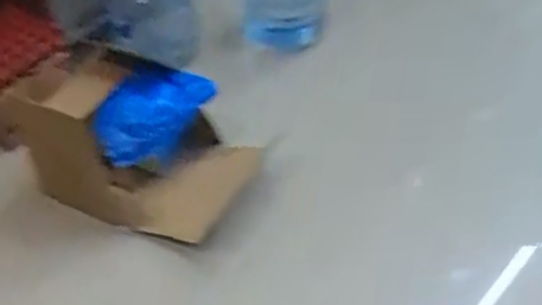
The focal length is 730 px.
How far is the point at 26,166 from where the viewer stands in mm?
2126

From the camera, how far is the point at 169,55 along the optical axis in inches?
114.44

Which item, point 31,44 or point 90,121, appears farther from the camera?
point 31,44

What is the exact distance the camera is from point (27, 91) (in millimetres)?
2106

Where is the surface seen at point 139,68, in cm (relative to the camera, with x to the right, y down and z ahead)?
(-33.9, -21.7, 186.4)

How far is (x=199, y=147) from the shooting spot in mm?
1936

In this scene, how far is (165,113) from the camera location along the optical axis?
1894mm

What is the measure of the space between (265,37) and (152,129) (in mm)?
961

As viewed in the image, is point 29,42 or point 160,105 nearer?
point 160,105

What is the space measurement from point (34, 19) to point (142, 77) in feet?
2.081

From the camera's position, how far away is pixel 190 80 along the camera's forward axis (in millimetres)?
1818

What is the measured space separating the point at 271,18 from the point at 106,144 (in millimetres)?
939

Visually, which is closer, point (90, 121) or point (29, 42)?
point (90, 121)

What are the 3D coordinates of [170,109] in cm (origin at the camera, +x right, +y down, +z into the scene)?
(-26.1, -11.0, 187.5)

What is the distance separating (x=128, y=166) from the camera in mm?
1932

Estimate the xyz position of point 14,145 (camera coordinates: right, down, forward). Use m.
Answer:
(-0.761, -0.021, 2.133)

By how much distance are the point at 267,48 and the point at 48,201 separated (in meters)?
1.089

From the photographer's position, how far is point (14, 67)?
2.203m

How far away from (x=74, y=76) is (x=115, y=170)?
311 mm

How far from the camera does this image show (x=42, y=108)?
2.034 metres

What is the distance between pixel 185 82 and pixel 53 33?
657mm
